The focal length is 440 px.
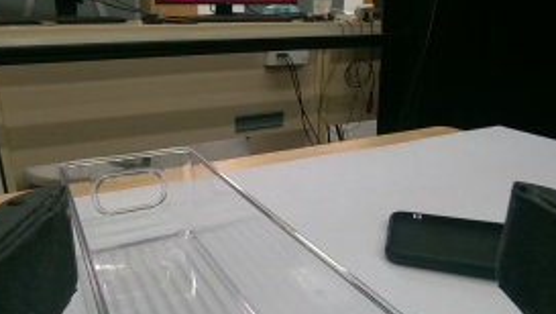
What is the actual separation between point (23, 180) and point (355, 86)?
4.421 ft

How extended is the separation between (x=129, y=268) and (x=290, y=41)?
1108 millimetres

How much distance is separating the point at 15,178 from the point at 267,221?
1381mm

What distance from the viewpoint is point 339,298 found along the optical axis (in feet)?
0.623

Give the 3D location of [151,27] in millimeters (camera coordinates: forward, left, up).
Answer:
(1421, 413, 421)

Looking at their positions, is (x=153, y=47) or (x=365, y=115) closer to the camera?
(x=153, y=47)

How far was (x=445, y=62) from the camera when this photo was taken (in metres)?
1.596

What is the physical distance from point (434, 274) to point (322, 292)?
0.156 metres

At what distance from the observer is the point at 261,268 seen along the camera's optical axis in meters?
0.258

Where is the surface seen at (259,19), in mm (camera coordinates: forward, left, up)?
(1879, 82, 577)

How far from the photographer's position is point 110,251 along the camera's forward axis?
1.085 ft

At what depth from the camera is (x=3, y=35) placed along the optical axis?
1.198 metres

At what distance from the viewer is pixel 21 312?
68 millimetres

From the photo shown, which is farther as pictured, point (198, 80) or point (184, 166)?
point (198, 80)

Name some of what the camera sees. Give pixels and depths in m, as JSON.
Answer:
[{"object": "case", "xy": [445, 241], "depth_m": 0.362}, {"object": "tray", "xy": [214, 296], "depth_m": 0.285}]

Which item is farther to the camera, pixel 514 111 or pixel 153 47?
pixel 514 111

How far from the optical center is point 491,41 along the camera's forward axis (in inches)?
62.37

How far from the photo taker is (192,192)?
34.5 centimetres
